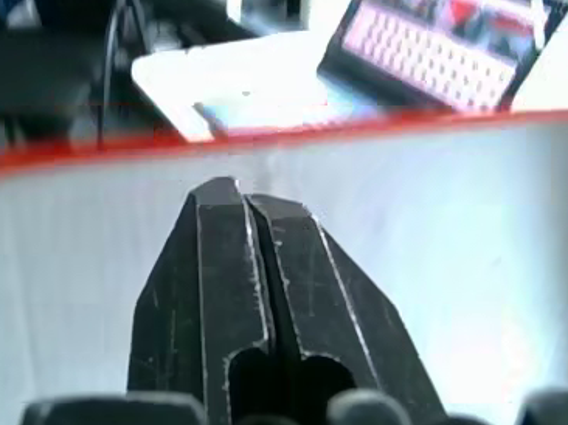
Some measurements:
The spot at pixel 194,264 appears at a camera distance of 72 millimeters.
The spot at pixel 249,267 appears at a camera distance of 71 millimeters.
The spot at pixel 239,301 appears at a camera distance of 67 millimeters.
The spot at pixel 205,258 appears at a camera distance of 72 millimeters.
The spot at pixel 480,180 appears at a camera distance of 239 millimeters.
